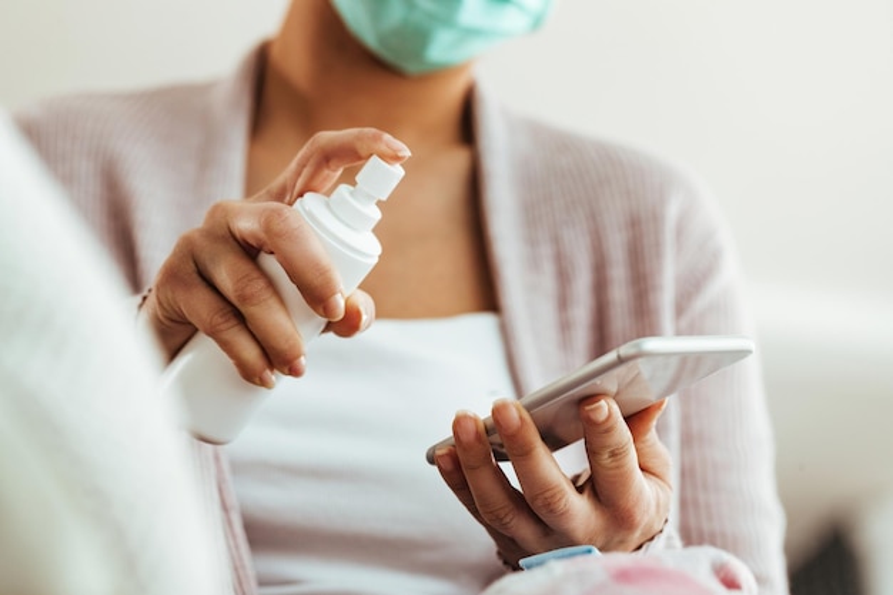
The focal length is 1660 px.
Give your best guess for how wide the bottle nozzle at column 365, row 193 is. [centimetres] 1.8cm
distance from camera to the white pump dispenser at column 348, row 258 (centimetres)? 64.7cm
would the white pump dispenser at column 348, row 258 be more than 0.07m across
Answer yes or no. no
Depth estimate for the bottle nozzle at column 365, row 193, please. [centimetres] 65.2cm
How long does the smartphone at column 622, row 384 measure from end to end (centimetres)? 13.0cm
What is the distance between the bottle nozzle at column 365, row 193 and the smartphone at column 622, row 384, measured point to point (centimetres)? 12.5cm
